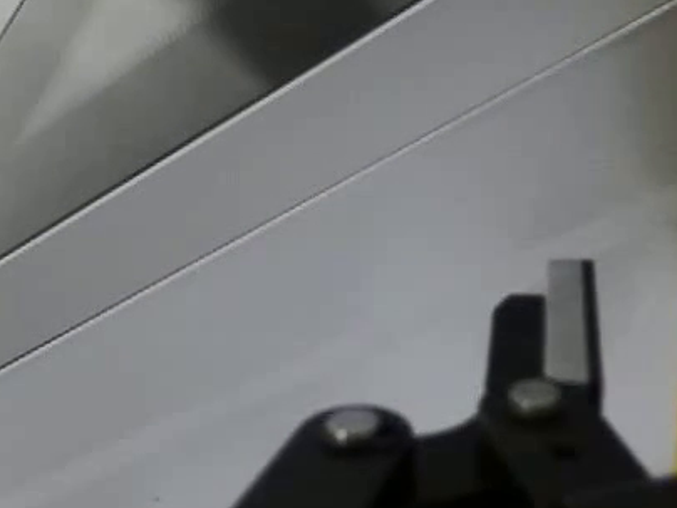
1. Figure out whether the spot at pixel (367,57) or the spot at pixel (72,431) is nearer the camera. Answer in a sentence.
Between the spot at pixel (367,57) and the spot at pixel (72,431), the nearer to the camera turns out to be the spot at pixel (367,57).
2. I'd like to know the distance between the spot at pixel (367,57) and the spot at pixel (86,450). Answer in a sentence.
The distance separating the spot at pixel (367,57) and the spot at pixel (86,450) is roughly 15.6 cm.
3. How far does the camera sit from the spot at pixel (86,450)? Answer in a sentence.
The photo places the spot at pixel (86,450) at a depth of 31.8 cm.
4. Distance, the spot at pixel (72,431) to the spot at pixel (661,275)? Answer in a sentence.
The distance separating the spot at pixel (72,431) and the spot at pixel (661,275) is roughly 16.0 cm.
5. Is the spot at pixel (247,186) out past 13 cm from the camera?
yes
6. Verify: the spot at pixel (320,497) has smaller depth from the camera than the spot at pixel (359,250).
yes
7. So how far is the spot at pixel (247,186) from the spot at pixel (359,250)? Answer in a sentence.
The spot at pixel (247,186) and the spot at pixel (359,250) are 2.8 cm apart.
8. Can you tell how far the spot at pixel (661,275) is from the camera? Answer in a sentence.
The distance between the lens and the spot at pixel (661,275) is 23.9 cm.
